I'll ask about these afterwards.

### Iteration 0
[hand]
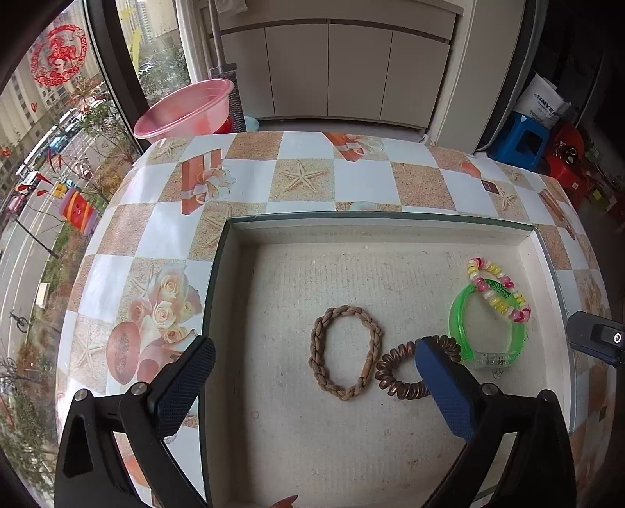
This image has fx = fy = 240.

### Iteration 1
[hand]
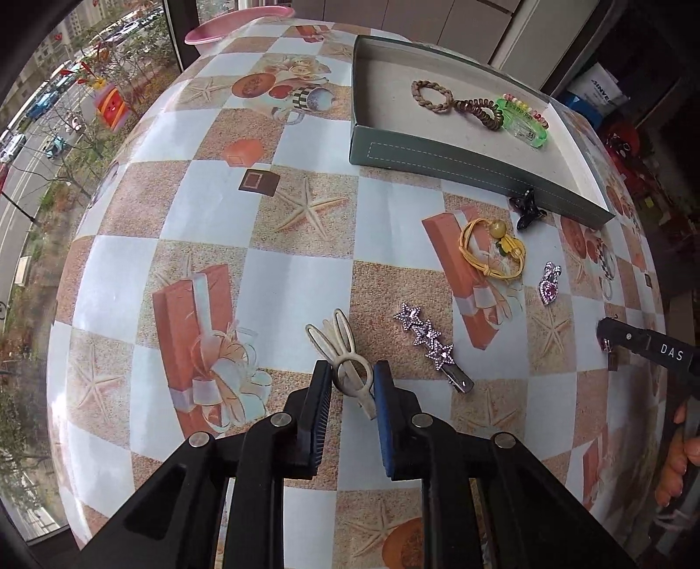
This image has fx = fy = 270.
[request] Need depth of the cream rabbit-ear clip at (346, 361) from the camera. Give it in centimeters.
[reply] Roughly 13.4 centimetres
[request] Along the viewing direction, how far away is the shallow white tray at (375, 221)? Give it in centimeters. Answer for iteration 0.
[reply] Roughly 17.1 centimetres
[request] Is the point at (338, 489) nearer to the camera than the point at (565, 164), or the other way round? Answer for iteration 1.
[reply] The point at (338, 489)
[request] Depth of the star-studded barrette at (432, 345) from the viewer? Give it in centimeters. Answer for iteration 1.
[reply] Roughly 14.2 centimetres
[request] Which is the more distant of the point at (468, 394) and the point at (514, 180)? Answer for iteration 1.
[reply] The point at (514, 180)
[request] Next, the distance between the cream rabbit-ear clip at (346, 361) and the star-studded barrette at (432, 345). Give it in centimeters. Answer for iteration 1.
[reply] Roughly 4.8 centimetres
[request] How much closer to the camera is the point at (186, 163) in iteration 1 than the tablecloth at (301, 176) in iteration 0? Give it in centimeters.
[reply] 8.1 centimetres
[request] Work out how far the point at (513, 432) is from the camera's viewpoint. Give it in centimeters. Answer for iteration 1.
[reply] Roughly 14.2 centimetres
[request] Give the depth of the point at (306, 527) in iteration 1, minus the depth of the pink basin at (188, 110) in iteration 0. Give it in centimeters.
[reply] -62.4 centimetres
